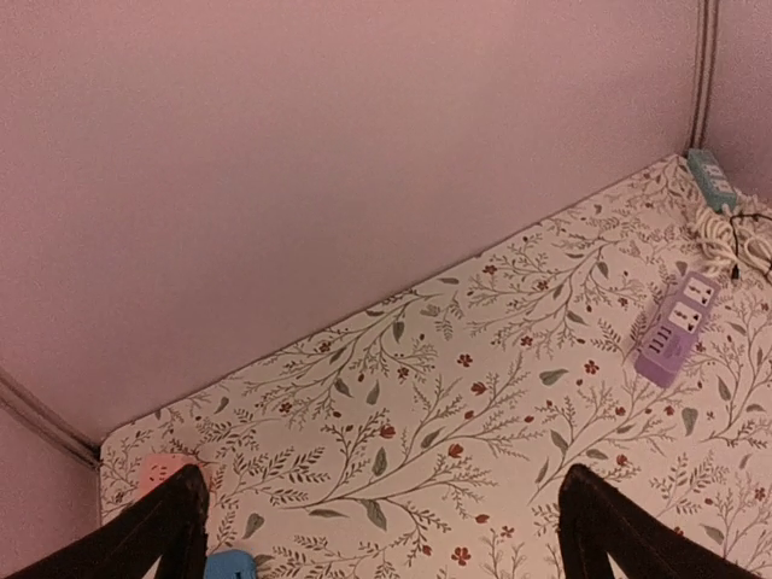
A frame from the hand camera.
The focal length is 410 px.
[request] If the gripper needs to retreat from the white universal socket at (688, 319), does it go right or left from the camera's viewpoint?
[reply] left
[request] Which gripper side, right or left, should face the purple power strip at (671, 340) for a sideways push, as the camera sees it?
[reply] right
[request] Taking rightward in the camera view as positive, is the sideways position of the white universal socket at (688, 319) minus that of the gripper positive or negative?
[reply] positive
